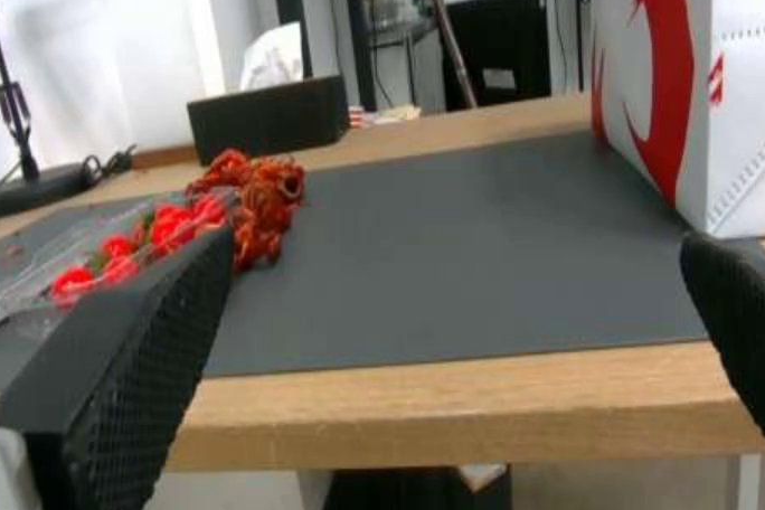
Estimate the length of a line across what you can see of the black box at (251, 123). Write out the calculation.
Actual span ≈ 23.8 cm
Opposite edges: (193, 135), (346, 106)
Apparent span = √((346 − 193)² + (135 − 106)²) = 156 px
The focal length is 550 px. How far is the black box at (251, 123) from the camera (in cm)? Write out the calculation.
Depth = focal length × actual span / apparent span = 550 × 23.8 / 156 = 83.9 cm
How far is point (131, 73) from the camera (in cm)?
92.1
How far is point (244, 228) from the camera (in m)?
0.430
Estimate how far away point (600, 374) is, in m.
0.250
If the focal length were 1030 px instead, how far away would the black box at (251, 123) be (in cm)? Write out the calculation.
Depth = focal length × actual span / apparent span = 1030 × 23.8 / 156 = 157.1 cm
